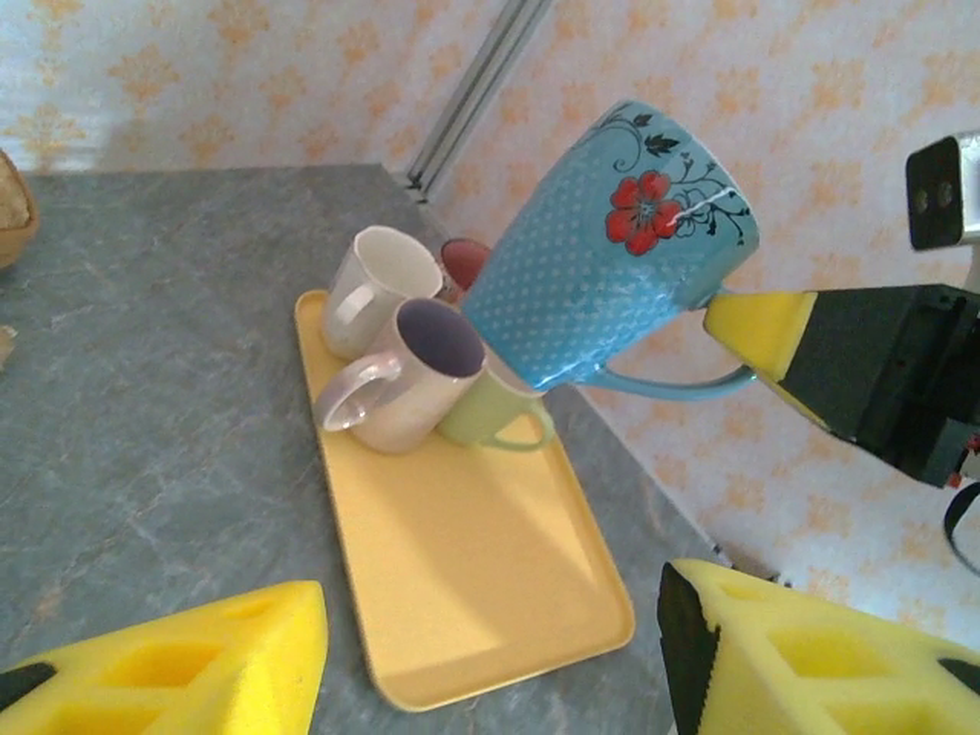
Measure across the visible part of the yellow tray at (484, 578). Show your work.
True span ≈ 20.5 cm
Edges: (458, 448), (510, 681)
Span in pixels = sqrt((510 - 458)^2 + (681 - 448)^2) = 239 px
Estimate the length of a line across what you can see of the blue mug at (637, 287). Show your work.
True span ≈ 10.3 cm
Edges: (536, 388), (737, 188)
Span in pixels = sqrt((737 - 536)^2 + (388 - 188)^2) = 284 px
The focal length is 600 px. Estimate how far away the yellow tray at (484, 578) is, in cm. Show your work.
Distance = focal length * true span / span in pixels = 600 * 20.5 / 239 = 51.5 cm
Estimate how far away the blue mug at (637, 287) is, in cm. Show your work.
Distance = focal length * true span / span in pixels = 600 * 10.3 / 284 = 21.8 cm
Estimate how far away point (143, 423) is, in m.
0.430
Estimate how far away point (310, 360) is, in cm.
54.2
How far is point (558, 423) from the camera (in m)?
0.694
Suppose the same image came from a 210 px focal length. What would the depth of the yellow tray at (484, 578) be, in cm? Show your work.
Distance = focal length * true span / span in pixels = 210 * 20.5 / 239 = 18.0 cm
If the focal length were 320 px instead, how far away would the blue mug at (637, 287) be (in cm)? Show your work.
Distance = focal length * true span / span in pixels = 320 * 10.3 / 284 = 11.6 cm
